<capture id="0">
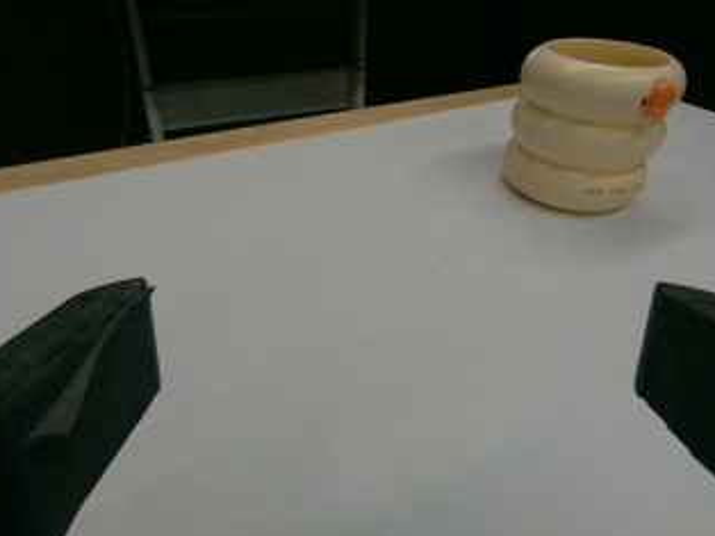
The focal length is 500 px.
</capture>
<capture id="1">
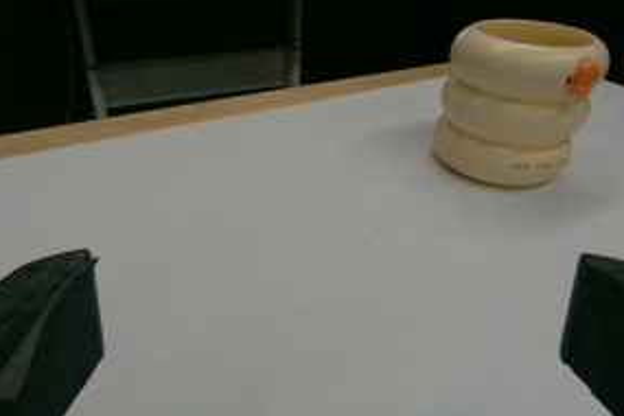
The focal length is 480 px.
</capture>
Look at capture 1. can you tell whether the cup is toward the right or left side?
Right.
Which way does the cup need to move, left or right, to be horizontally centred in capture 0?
Left.
